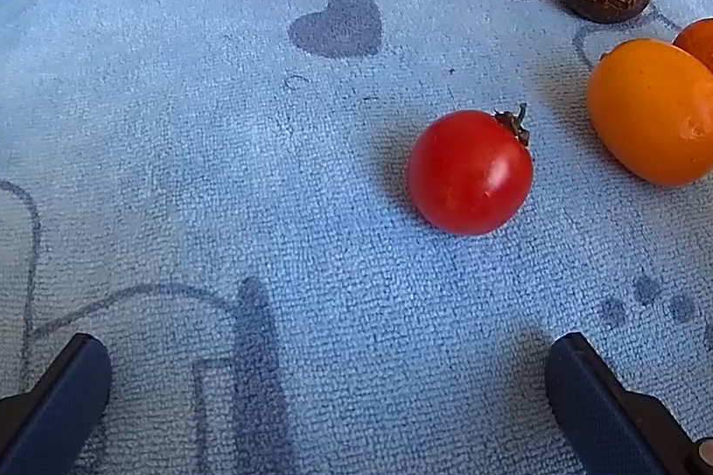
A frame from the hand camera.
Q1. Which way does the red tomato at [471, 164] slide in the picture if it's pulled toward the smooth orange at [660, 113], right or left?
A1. right

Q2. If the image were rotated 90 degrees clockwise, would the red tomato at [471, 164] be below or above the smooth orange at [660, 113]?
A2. above

